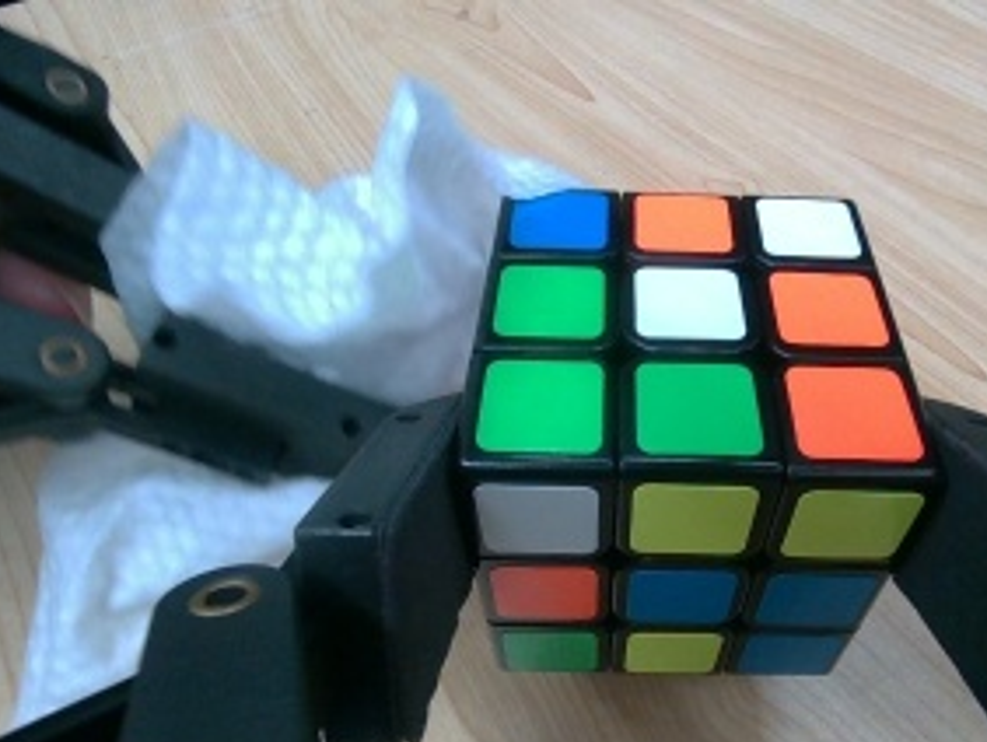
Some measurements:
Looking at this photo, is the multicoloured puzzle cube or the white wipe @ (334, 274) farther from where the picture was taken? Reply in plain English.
The white wipe is more distant.

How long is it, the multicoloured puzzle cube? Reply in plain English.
I'd say 67 millimetres.

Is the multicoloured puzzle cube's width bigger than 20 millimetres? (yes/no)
yes

